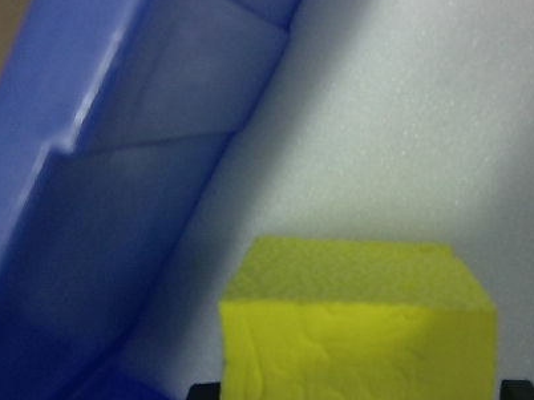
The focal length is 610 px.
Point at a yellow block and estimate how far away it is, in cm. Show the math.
Position in the image: (356, 388)
Edges: (223, 371), (494, 377)
Apparent size = sqrt((494 - 223)**2 + (377 - 371)**2) = 271 px
Real size ~ 5.6 cm
Distance = focal length * real size / apparent size = 610 * 5.6 / 271 = 12.6 cm
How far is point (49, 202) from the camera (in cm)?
9.0
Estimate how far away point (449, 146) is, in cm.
18.3
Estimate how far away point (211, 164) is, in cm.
17.9
